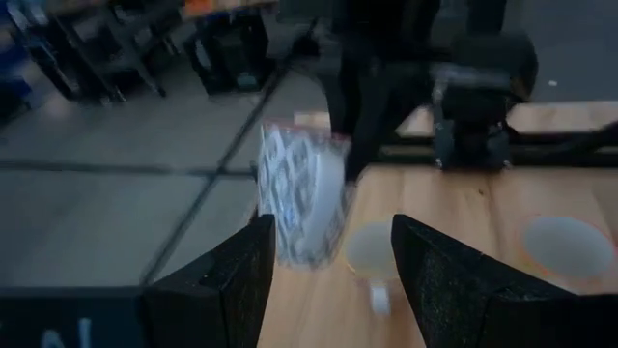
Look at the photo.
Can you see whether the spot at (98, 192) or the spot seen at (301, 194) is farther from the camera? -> The spot at (98, 192).
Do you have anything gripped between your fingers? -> Nothing looks clamped between my fingers, though a pale patterned object is near the left one and I can't tell if they touch.
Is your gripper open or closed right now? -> My gripper is open, with a clear gap between its two dark fingers.
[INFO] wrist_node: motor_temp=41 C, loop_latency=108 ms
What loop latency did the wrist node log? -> The wrist node logged a loop latency of 108 ms.
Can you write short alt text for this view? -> A dim, blurry view past two dark gripper fingers, showing a pale patterned object, black machinery and a light wooden surface.
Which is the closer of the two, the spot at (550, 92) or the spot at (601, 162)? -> The spot at (601, 162).
